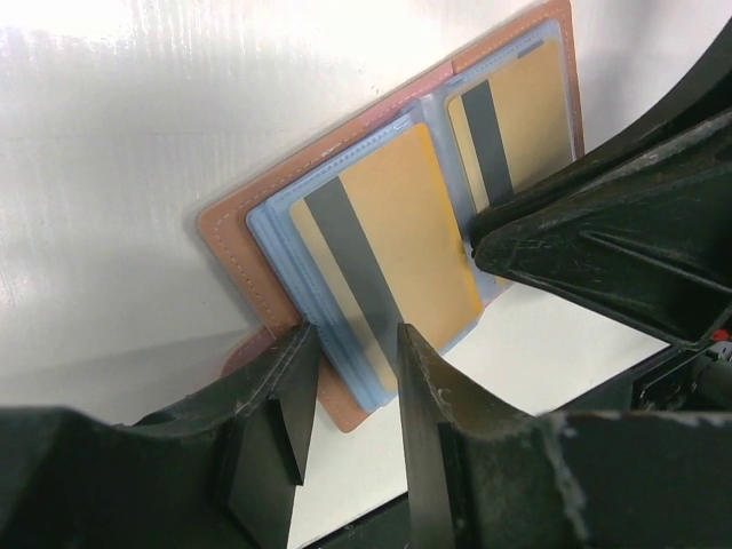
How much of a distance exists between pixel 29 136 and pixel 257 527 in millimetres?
96

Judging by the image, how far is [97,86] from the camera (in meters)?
0.102

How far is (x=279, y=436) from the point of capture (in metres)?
0.082

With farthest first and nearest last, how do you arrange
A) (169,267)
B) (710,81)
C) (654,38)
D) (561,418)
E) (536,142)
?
(654,38) > (536,142) > (710,81) > (169,267) > (561,418)

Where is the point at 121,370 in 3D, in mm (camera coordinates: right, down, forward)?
(-70, 26, 125)

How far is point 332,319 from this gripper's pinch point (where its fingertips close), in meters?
0.009

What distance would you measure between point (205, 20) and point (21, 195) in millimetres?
60

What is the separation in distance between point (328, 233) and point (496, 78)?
8.6 cm

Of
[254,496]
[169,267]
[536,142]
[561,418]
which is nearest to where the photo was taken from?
[561,418]

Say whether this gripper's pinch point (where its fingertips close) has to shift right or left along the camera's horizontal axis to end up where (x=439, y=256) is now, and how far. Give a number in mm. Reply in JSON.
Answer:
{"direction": "right", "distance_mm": 30}

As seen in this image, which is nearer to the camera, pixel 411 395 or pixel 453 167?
pixel 411 395

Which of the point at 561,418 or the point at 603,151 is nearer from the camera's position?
the point at 561,418

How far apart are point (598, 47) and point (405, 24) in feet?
0.347

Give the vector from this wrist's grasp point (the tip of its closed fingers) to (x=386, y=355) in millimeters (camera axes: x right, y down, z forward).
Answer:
(10, 12, 18)

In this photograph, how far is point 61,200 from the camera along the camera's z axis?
0.105m

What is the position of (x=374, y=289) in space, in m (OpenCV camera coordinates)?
(0.001, 0.004, 0.156)

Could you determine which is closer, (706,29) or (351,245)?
(351,245)

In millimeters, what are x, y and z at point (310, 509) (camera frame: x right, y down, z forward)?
(-25, 96, 185)

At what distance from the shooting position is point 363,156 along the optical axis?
0.459 ft

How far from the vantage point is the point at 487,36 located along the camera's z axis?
0.158 m

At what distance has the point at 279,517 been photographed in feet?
0.275

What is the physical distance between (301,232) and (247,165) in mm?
25

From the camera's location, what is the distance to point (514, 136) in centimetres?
17.4

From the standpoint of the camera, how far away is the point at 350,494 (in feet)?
0.639

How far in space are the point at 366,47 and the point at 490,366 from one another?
156 millimetres

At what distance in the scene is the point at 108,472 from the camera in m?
0.036

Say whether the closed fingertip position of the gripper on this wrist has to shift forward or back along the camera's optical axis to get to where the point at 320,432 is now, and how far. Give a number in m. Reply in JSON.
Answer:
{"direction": "forward", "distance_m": 0.024}
